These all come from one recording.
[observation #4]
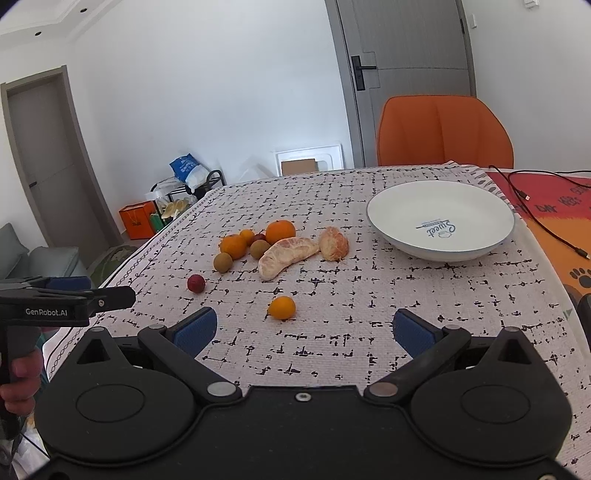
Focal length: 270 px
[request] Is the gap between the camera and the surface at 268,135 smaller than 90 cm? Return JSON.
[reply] {"result": false}
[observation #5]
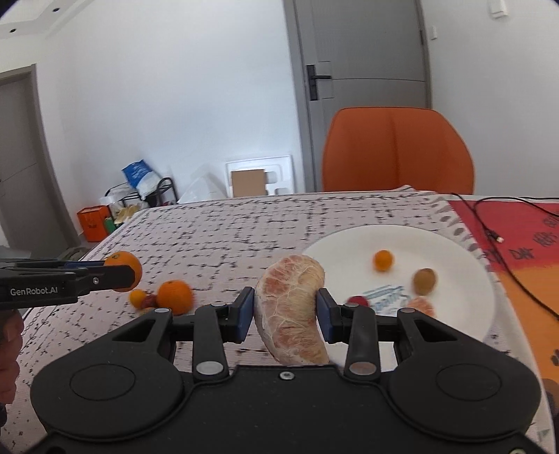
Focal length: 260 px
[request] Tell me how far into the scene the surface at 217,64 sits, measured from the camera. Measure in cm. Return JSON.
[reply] {"result_cm": 143.6}
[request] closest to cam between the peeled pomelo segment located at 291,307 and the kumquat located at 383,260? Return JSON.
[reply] {"result": "peeled pomelo segment"}
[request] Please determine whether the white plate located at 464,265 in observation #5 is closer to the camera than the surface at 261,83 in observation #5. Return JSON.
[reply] {"result": true}
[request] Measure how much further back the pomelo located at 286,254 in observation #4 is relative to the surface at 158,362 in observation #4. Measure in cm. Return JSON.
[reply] {"result_cm": 28.8}
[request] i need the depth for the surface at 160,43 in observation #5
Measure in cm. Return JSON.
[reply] {"result_cm": 136.0}
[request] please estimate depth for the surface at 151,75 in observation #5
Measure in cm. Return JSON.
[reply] {"result_cm": 149.0}
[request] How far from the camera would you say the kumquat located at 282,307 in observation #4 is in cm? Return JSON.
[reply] {"result_cm": 26.9}
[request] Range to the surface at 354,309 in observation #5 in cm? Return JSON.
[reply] {"result_cm": 9.4}
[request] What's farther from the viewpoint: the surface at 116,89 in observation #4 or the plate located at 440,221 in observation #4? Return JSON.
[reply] {"result": "surface at 116,89 in observation #4"}
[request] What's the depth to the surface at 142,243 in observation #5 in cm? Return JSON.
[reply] {"result_cm": 42.5}
